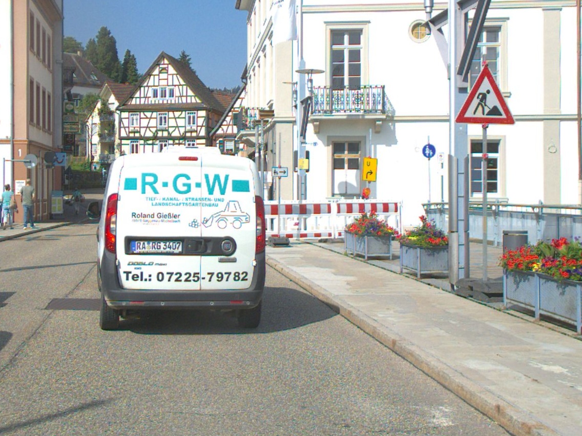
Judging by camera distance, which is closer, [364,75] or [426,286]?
[426,286]

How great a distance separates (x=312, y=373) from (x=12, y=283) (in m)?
7.69

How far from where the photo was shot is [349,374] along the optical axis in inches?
273

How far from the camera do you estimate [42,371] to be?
22.1 feet

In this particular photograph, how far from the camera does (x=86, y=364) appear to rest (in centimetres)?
707

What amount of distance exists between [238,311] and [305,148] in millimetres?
15191

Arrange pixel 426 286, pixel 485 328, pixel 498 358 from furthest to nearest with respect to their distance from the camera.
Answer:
pixel 426 286, pixel 485 328, pixel 498 358

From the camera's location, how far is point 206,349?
7895 mm

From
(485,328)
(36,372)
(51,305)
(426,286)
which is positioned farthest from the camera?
(426,286)

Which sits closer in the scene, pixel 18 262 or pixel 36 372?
pixel 36 372

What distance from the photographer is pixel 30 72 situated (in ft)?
121

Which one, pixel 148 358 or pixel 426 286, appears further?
pixel 426 286

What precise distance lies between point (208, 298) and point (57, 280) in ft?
19.4

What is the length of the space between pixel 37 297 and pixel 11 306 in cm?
69

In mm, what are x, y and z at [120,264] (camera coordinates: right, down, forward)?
(-1692, 444, 8121)

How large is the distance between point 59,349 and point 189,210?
1.81 metres

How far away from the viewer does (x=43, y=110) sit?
136ft

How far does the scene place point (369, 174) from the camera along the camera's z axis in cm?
2349

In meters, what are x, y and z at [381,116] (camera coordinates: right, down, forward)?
(2.91, -3.12, 26.88)

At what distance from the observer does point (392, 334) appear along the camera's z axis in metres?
8.34

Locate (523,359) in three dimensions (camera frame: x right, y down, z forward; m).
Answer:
(1.94, 1.13, 7.16)

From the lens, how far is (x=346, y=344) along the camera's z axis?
27.1ft

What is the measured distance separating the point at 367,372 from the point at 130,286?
8.49ft
